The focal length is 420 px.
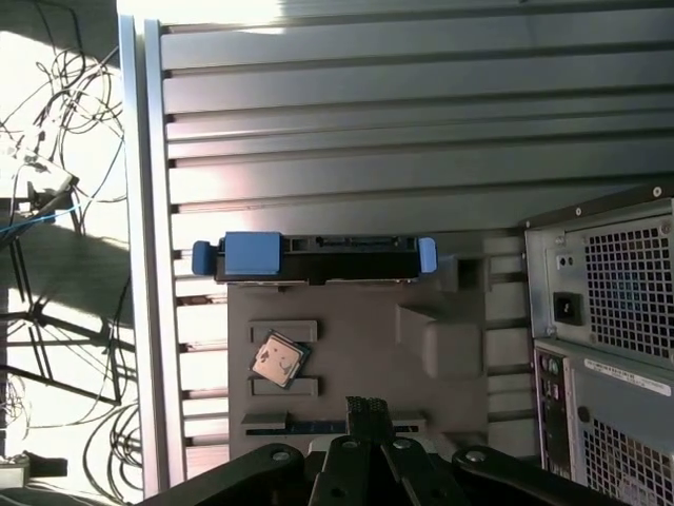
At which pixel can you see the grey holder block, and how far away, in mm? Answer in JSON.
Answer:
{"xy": [353, 337], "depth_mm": 351}

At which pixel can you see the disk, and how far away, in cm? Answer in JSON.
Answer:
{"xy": [317, 260], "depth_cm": 20.3}

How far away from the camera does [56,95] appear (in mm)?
1191

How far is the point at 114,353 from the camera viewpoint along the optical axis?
1.165m

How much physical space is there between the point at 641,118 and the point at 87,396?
4.445 ft

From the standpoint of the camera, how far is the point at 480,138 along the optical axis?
368mm

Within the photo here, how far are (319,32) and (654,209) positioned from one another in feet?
0.964

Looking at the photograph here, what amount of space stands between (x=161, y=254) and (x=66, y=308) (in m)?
1.024

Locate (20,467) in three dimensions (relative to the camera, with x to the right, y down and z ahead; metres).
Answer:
(-0.853, 0.563, 1.111)

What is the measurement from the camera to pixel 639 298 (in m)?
0.246

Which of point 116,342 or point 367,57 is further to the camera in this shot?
point 116,342

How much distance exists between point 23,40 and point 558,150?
58.12 inches

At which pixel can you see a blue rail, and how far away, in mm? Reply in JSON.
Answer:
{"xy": [254, 256], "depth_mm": 199}

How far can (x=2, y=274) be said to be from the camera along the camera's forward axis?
1.158m

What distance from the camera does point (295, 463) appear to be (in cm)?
9.9

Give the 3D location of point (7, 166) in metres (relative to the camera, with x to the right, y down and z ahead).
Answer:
(-0.925, -0.260, 1.157)

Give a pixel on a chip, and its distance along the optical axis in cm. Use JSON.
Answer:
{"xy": [279, 359], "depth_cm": 33.6}

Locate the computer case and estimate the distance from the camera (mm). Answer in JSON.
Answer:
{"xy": [602, 345], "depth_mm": 282}

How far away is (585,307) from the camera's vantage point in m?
0.301

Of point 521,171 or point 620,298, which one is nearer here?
point 620,298

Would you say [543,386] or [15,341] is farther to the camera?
[15,341]

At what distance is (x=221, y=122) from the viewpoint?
363 mm
